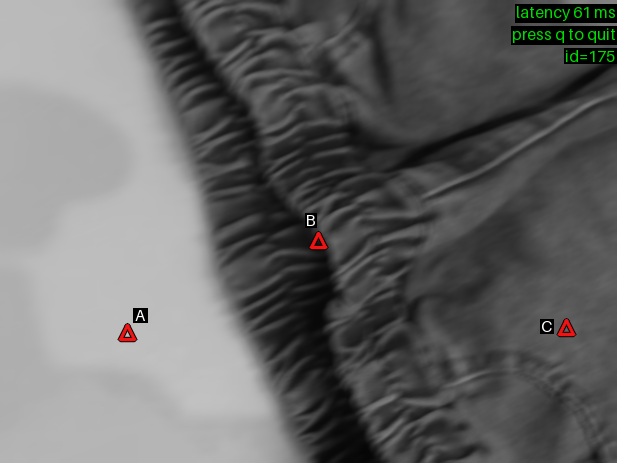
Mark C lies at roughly 272mm from the camera.
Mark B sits 211mm from the camera.
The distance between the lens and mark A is 183mm.
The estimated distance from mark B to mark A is 72mm.
